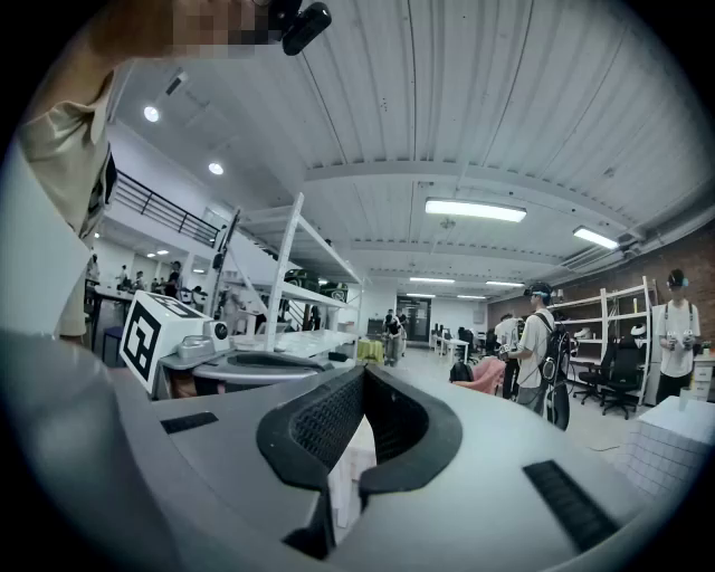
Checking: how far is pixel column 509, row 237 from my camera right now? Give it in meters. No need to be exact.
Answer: Approx. 2.48 m.
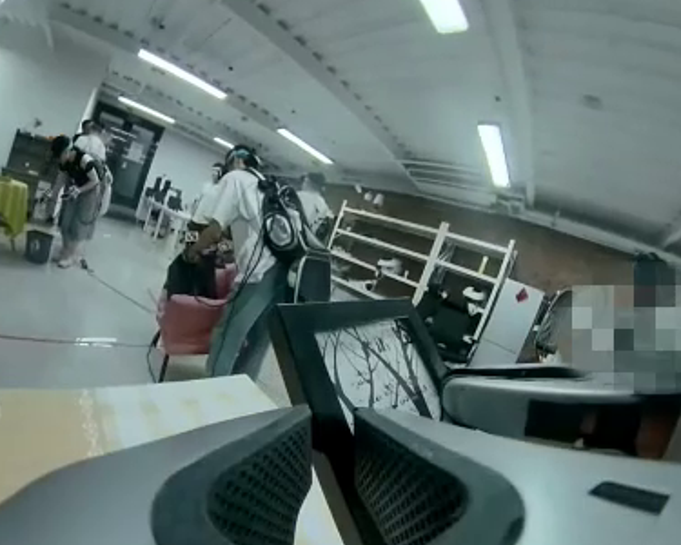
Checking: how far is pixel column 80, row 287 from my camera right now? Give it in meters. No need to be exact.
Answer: Approx. 1.99 m.
